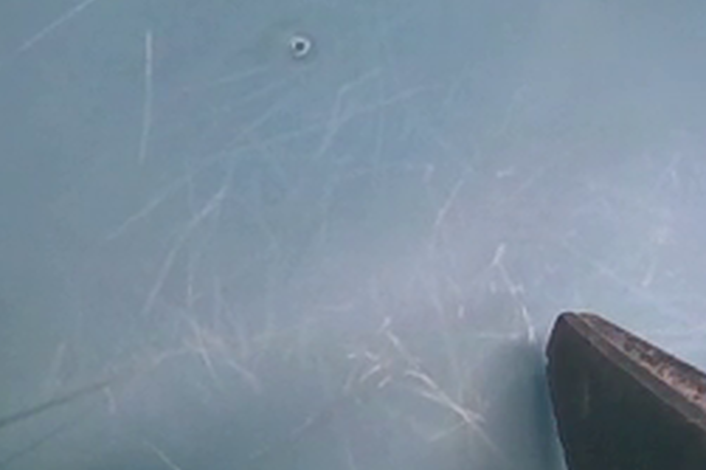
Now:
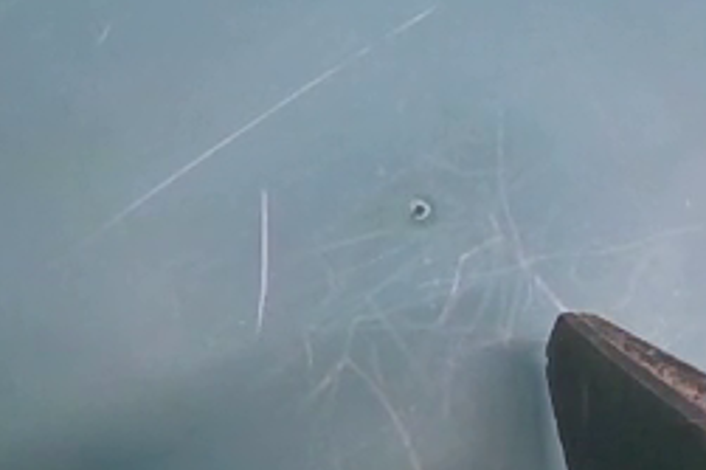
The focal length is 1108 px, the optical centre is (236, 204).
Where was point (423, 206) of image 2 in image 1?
[303, 43]
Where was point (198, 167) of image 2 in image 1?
[85, 10]
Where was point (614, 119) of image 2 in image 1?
out of view
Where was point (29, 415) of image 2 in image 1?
out of view
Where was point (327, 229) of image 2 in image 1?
[210, 66]
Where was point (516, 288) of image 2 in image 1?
[393, 118]
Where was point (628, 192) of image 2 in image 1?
[504, 26]
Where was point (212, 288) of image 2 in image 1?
[97, 123]
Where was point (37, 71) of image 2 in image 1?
out of view
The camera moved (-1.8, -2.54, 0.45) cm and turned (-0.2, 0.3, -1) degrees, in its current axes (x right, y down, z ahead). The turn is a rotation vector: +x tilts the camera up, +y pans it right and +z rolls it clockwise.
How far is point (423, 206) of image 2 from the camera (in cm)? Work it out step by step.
Match in image 1: (303, 43)
Lens distortion: small
Without the rotation = (303, 43) rotated by (0.2, -0.3, 1) degrees = (300, 40)
Parallax in y = 40 - 206 = -166 px
Pixels from centre = 40 - 204 = -164 px
Depth = (focal length × move down - pixels from centre × move ahead) / parallax = (1108 × (-2.54) - (-164) × 0.45) / (-166) = (-2814.32 - (-73.8)) / (-166) = -2740.52 / (-166) = 16.5 cm
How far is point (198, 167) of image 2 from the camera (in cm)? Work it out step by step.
Match in image 1: (85, 10)
Lens distortion: small
Without the rotation = (85, 10) rotated by (0.2, -0.3, 1) degrees = (82, 3)
Parallax in y = 3 - 167 = -164 px
Pixels from centre = 3 - 204 = -201 px
Depth = (focal length × move down - pixels from centre × move ahead) / parallax = (1108 × (-2.54) - (-201) × 0.45) / (-164) = (-2814.32 - (-90.45)) / (-164) = -2723.87 / (-164) = 16.6 cm
